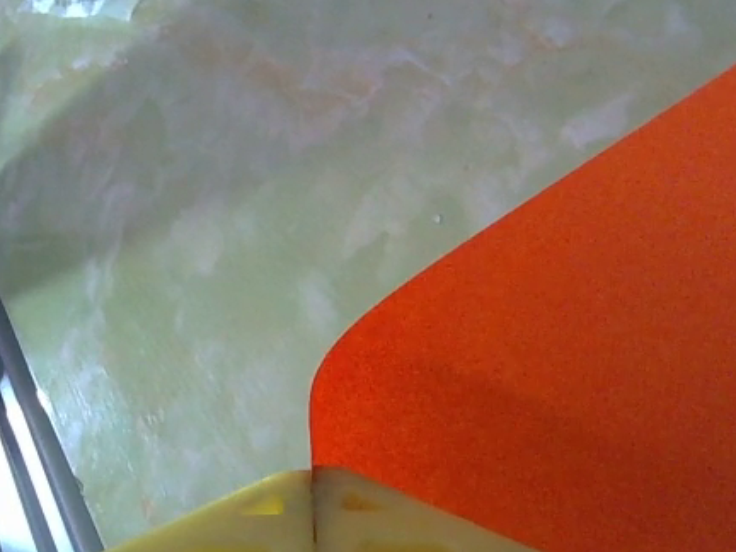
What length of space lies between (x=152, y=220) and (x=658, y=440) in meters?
0.169

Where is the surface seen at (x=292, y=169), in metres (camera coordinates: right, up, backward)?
(-0.022, 0.031, -0.188)

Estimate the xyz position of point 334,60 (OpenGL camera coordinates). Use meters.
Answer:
(-0.010, 0.061, -0.186)

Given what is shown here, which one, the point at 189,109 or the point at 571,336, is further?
the point at 189,109

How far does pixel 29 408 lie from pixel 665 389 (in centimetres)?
22.6

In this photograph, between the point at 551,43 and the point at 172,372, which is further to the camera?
the point at 172,372

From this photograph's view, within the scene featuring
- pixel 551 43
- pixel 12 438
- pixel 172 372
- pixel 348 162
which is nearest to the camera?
pixel 551 43

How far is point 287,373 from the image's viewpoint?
0.176 meters

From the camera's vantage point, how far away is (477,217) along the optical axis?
0.153 m

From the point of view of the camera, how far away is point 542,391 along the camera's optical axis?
125 mm

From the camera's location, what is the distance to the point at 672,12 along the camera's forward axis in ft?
0.446

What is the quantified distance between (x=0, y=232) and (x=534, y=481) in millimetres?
264

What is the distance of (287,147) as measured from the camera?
0.628ft

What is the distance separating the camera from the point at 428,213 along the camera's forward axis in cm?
16.0

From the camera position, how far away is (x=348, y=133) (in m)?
0.179

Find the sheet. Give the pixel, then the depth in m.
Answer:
(638, 345), 0.118 m

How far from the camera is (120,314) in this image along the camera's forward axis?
0.224 meters

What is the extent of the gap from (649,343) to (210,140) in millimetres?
148
